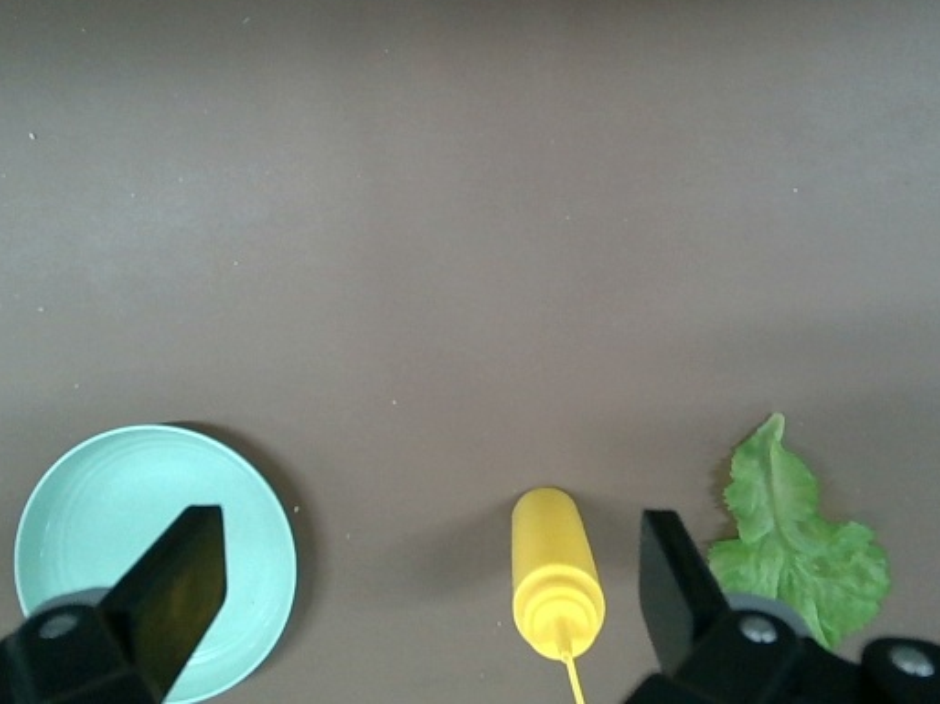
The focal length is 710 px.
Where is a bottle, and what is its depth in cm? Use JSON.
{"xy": [555, 569], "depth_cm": 36.8}
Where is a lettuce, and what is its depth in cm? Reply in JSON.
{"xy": [800, 549], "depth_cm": 48.3}
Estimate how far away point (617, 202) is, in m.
0.49
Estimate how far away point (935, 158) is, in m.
0.49
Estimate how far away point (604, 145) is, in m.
0.49
